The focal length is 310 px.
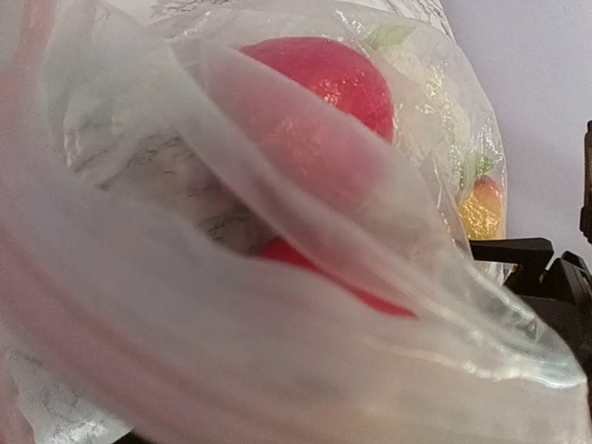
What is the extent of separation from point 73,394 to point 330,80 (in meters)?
0.16

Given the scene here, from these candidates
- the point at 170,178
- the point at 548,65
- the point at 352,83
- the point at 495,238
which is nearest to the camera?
the point at 352,83

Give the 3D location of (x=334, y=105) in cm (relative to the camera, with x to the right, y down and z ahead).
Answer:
(1.1, -4.2, 10.1)

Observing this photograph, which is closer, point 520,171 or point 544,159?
point 544,159

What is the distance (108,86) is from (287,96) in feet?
0.28

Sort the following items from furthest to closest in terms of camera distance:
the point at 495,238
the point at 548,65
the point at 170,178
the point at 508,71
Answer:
the point at 508,71 → the point at 548,65 → the point at 495,238 → the point at 170,178

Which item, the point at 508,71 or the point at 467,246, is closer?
the point at 467,246

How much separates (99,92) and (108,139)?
0.078 feet

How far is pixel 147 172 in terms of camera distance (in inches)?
4.77

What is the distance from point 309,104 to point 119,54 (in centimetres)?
9.7

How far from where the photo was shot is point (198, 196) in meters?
0.14

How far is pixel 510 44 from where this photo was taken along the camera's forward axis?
1.233ft

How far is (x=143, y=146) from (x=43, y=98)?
53 millimetres

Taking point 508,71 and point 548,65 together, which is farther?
point 508,71

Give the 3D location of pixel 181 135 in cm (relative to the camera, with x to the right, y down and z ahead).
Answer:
(-5.4, -4.2, 13.0)

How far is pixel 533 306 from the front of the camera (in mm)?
100

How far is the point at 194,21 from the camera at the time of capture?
0.436 ft

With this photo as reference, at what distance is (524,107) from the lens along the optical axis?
1.308 ft

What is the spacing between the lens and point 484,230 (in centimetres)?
19.3

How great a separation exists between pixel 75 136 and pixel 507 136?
56.7 cm

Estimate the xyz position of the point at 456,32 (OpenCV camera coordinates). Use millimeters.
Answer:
(273, -344, 429)

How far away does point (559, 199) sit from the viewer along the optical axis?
0.40m

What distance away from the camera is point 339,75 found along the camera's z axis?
0.339 ft
